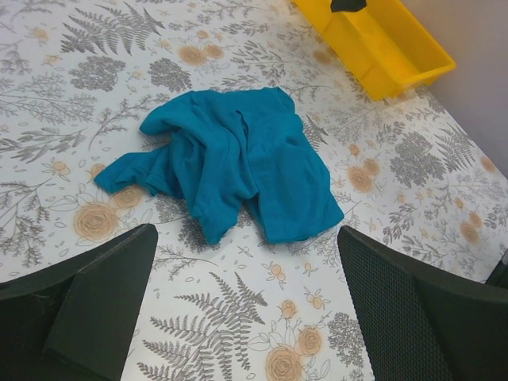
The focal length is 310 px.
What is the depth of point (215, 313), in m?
0.309
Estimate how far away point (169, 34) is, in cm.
46.6
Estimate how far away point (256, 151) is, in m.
0.340
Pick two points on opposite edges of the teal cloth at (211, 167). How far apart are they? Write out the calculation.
Physical size: about 26.7 cm
Opposite edges: (100, 172), (323, 163)
Size in pixels = sqrt((323 - 100)^2 + (172 - 163)^2) = 223 px
